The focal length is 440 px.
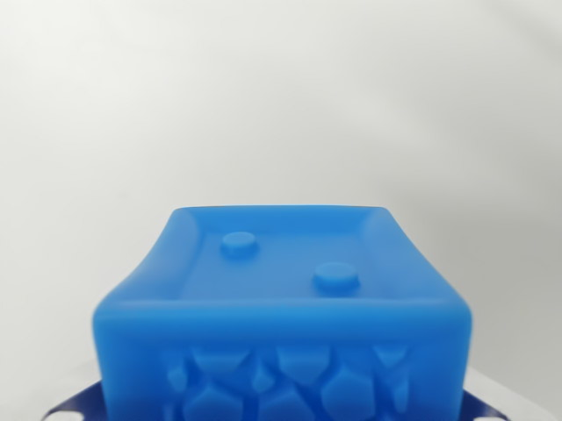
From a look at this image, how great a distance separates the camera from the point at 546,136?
24.3 centimetres

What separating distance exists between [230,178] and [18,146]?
0.115m

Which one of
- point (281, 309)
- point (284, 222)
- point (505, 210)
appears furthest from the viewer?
point (505, 210)

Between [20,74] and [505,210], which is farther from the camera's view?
[505,210]

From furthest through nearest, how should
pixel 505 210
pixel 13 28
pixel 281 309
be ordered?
pixel 505 210, pixel 13 28, pixel 281 309

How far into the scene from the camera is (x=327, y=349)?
2.75 inches

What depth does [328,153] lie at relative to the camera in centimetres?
24.4

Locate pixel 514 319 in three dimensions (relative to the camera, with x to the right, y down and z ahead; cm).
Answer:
(13.8, 6.6, 27.3)

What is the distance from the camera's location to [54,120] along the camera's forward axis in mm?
237

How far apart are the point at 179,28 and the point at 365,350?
0.205 metres

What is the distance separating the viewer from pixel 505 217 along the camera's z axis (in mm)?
255

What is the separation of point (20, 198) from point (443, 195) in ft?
0.776

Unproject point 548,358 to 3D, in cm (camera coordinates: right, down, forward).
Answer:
(16.3, 9.2, 28.1)

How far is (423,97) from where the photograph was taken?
23.7cm

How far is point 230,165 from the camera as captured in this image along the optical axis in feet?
0.805

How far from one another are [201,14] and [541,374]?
0.962 ft

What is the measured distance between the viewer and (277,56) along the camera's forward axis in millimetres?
230

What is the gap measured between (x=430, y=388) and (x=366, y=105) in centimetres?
18.6

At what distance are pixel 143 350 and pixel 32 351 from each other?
0.255 m

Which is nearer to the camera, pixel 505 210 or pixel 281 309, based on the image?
pixel 281 309

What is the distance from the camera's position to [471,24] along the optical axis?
0.744ft

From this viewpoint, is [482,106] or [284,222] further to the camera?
[482,106]

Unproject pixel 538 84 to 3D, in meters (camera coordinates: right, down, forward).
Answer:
(0.132, -0.067, 0.235)
